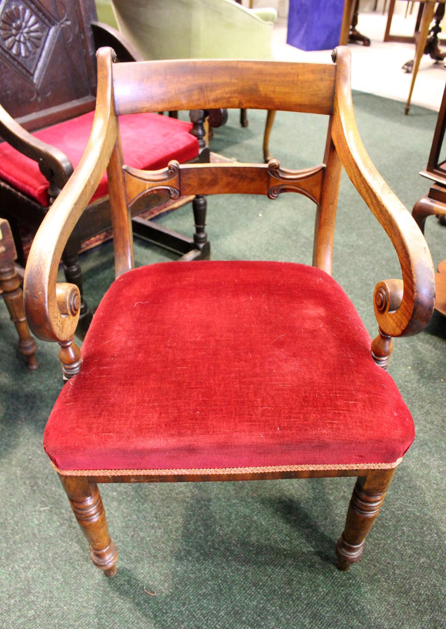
The distance of the red upholstered chair @ x=225, y=315 from the scrolled armrest @ x=392, y=214 is about 0.3 metres.
The distance separating the curved top rail @ x=223, y=85 and the red seat cushion @ x=228, y=376 is roughly 0.6 metres.
Taking its longest dimension, the curved top rail measures about 0.4 metres.
The camera is separated from the curved top rail by 1.4 metres.
